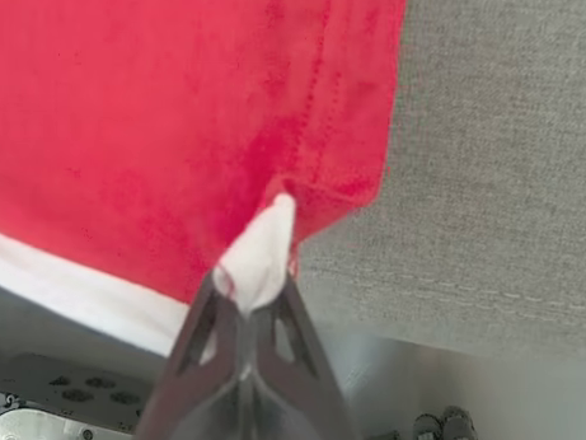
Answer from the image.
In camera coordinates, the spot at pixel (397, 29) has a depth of eighteen centimetres.
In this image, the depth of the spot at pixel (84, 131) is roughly nineteen centimetres.
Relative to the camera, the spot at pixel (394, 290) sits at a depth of nineteen centimetres.
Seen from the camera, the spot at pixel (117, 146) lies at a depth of nineteen centimetres.
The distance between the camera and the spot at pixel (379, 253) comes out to nineteen centimetres.
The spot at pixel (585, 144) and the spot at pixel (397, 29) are six centimetres apart.
